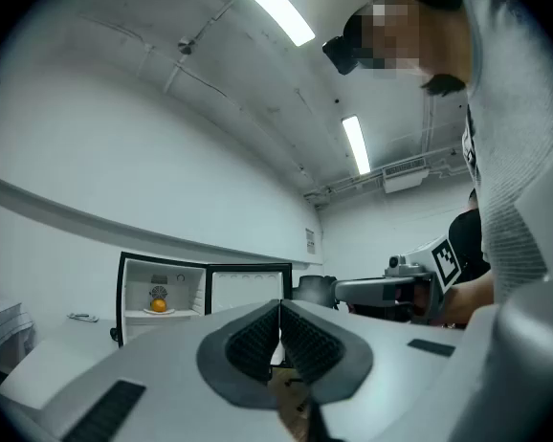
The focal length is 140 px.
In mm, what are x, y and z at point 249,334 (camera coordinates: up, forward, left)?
(-65, 69, 16)

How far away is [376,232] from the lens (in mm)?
2794

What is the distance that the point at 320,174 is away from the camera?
2932 mm

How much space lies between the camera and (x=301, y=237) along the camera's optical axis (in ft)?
9.028

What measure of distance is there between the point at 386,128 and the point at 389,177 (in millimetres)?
935

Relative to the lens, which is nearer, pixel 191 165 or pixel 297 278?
pixel 191 165

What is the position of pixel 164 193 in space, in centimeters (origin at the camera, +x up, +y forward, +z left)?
(24.5, 106.4, 97.4)

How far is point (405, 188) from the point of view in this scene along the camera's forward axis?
2.612m

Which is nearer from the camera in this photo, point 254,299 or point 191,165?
point 254,299

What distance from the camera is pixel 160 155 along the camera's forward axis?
3.536ft

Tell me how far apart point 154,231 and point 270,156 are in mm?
2008

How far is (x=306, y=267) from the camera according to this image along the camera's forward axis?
8.794 feet

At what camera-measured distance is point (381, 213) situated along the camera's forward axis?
111.15 inches

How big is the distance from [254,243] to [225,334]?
174.4 cm

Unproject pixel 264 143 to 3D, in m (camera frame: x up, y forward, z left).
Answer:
(1.216, 2.099, 0.186)

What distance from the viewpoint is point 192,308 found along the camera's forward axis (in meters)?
0.651

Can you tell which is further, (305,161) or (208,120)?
(305,161)

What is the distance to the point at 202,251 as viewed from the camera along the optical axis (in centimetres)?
128.0

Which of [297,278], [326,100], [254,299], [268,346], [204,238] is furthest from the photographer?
[297,278]

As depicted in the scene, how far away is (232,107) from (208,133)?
0.459 meters

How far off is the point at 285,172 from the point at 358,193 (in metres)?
1.934

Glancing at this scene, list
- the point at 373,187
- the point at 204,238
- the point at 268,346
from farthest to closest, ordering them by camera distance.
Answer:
1. the point at 373,187
2. the point at 204,238
3. the point at 268,346

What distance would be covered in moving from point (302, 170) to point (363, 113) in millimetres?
1324
